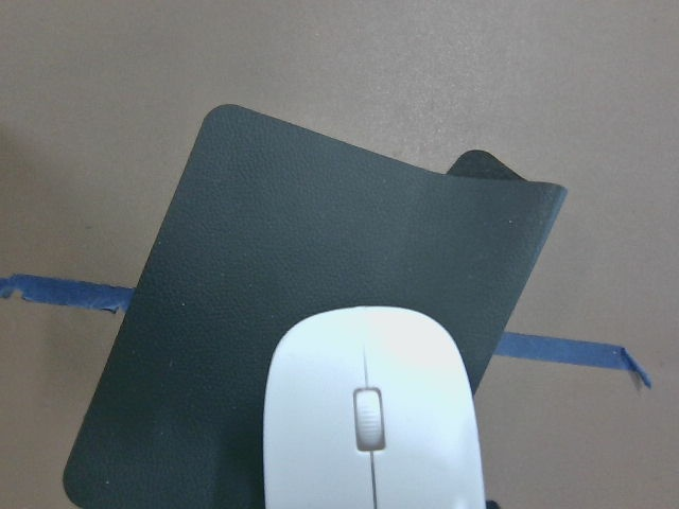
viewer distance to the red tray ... red tray not visible
mouse pixel ... <371, 414>
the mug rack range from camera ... no mug rack in this image
